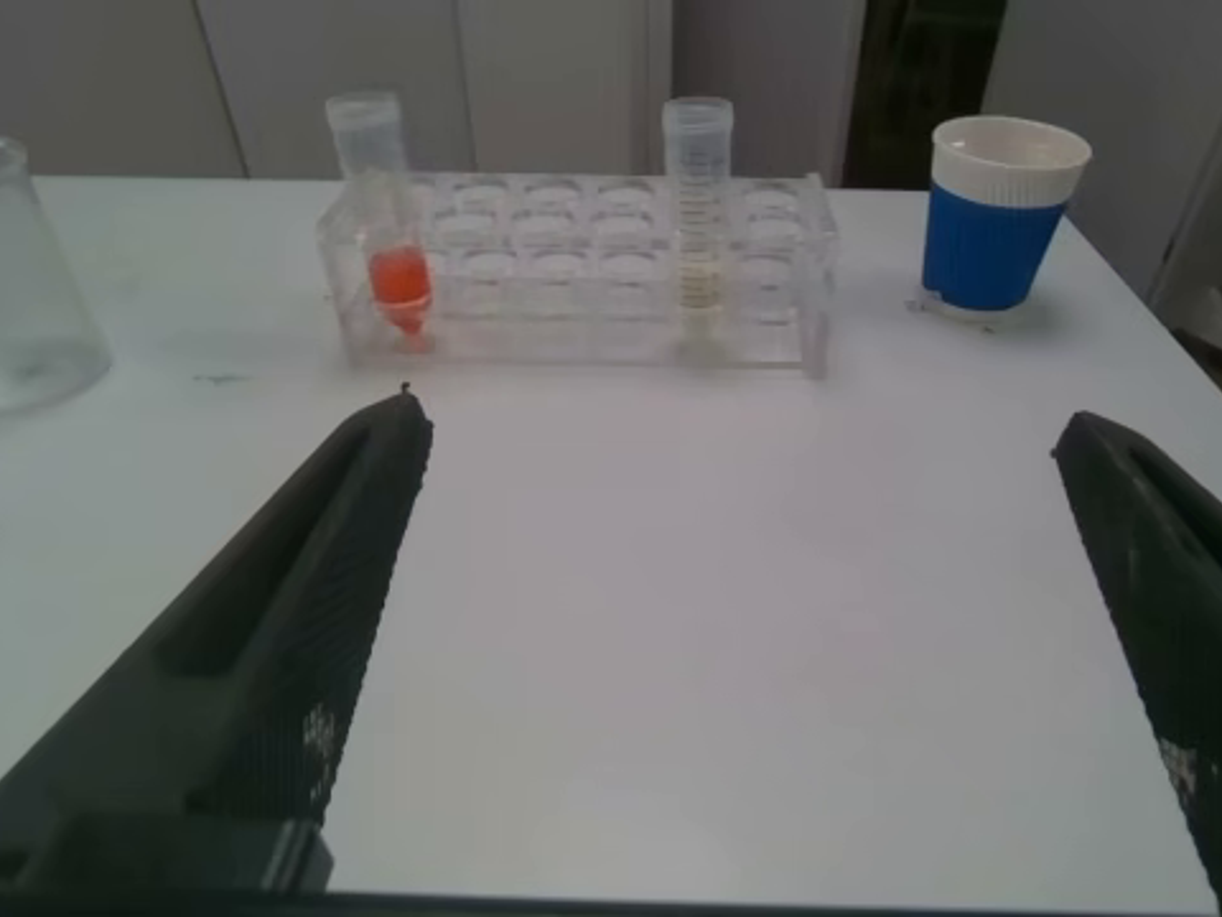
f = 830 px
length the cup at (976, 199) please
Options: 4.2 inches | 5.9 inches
4.2 inches
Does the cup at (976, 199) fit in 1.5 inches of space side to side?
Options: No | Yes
No
